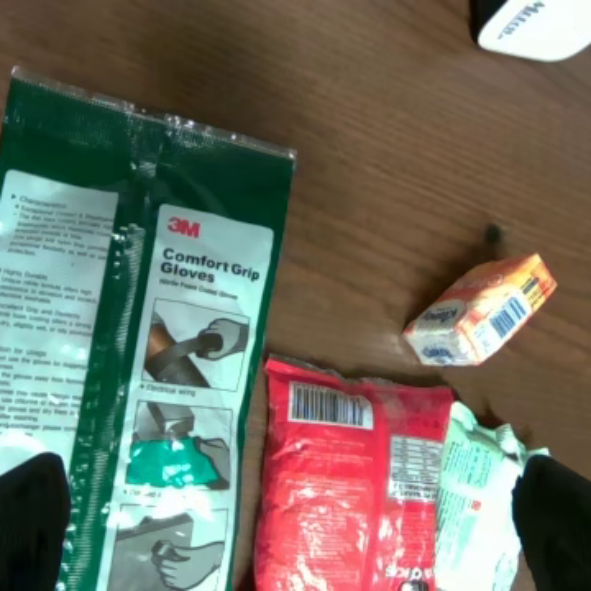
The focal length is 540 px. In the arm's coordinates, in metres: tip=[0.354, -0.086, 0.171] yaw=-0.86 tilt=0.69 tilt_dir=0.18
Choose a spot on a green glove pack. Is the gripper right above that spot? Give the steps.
Green glove pack: pixel (137, 212)
Spot straight below the gripper: (145, 410)
Offset right in the image ≈ -0.008 m
Offset up in the image ≈ 0.093 m
Image right, in the arm's axes = (cos(yaw), sin(yaw)) = (cos(-0.86), sin(-0.86)) = (0.652, -0.758)
Image up, in the arm's axes = (-sin(yaw), cos(yaw)) = (0.758, 0.652)
Move = offset right · image right + offset up · image up = -0.008 · (0.652, -0.758) + 0.093 · (0.758, 0.652) = (0.065, 0.067) m
Goal = tip + move = (0.354, -0.086) + (0.065, 0.067) = (0.419, -0.019) m
Distance to move = √(0.065² + 0.067²) = 0.093 m
Lined up (within 0.02 m)? 0.093 ≥ 0.02, so no
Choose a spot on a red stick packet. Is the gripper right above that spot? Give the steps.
Red stick packet: pixel (352, 470)
Spot straight below the gripper: (145, 410)
Offset right in the image ≈ 0.097 m
Offset up in the image ≈ -0.030 m
Image right, in the arm's axes = (cos(yaw), sin(yaw)) = (cos(-0.86), sin(-0.86)) = (0.652, -0.758)
Image up, in the arm's axes = (-sin(yaw), cos(yaw)) = (0.758, 0.652)
Move = offset right · image right + offset up · image up = 0.097 · (0.652, -0.758) + (-0.030) · (0.758, 0.652) = (0.041, -0.093) m
Goal = tip + move = (0.354, -0.086) + (0.041, -0.093) = (0.395, -0.179) m
Distance to move = √(0.041² + (-0.093)²) = 0.102 m
Lined up (within 0.02 m)? 0.102 ≥ 0.02, so no
